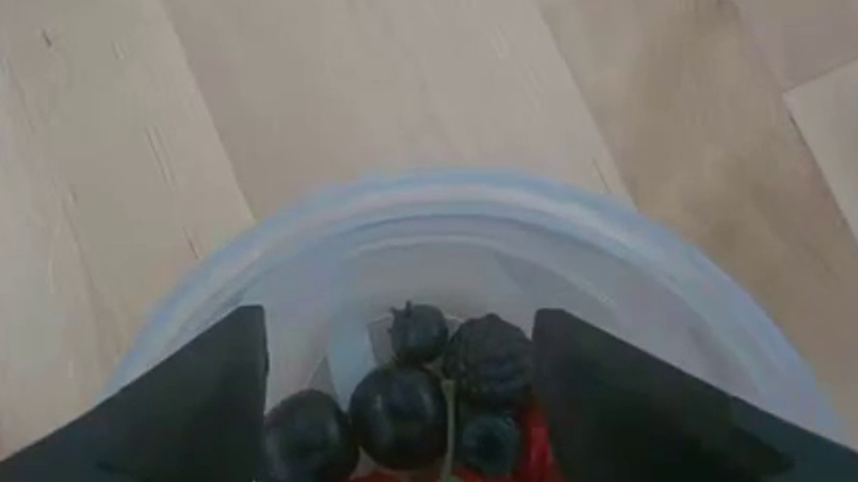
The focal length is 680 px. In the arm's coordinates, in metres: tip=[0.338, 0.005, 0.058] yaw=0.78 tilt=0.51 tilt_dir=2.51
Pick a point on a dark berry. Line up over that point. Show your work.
Dark berry: pixel (423, 342)
Going straight down, the gripper lands at: (414, 342)
Gap right in the picture ≈ 0.003 m
Gap up in the picture ≈ 0.000 m
Picture right, in the arm's axes = (cos(yaw), sin(yaw)) = (cos(0.78), sin(0.78)) = (0.711, 0.703)
Picture up, in the arm's axes = (-sin(yaw), cos(yaw)) = (-0.703, 0.711)
Move = gap right × picture right + gap up × picture up = 0.003 × (0.711, 0.703) + 0.000 × (-0.703, 0.711) = (0.002, 0.002) m
Goal = tip + move = (0.338, 0.005) + (0.002, 0.002) = (0.340, 0.007) m
Distance to move = √(0.002² + 0.002²) = 0.003 m
Already lined up (within 0.02 m)? 0.003 < 0.02, so yes
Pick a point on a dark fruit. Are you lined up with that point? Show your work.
Dark fruit: pixel (308, 443)
Going straight down, the gripper lands at: (414, 342)
Gap right in the picture ≈ -0.022 m
Gap up in the picture ≈ -0.021 m
Picture right, in the arm's axes = (cos(yaw), sin(yaw)) = (cos(0.78), sin(0.78)) = (0.711, 0.703)
Picture up, in the arm's axes = (-sin(yaw), cos(yaw)) = (-0.703, 0.711)
Move = gap right × picture right + gap up × picture up = -0.022 × (0.711, 0.703) + (-0.021) × (-0.703, 0.711) = (-0.001, -0.030) m
Goal = tip + move = (0.338, 0.005) + (-0.001, -0.030) = (0.337, -0.025) m
Distance to move = √((-0.001)² + (-0.030)²) = 0.030 m
Lined up (within 0.02 m)? 0.030 ≥ 0.02, so no
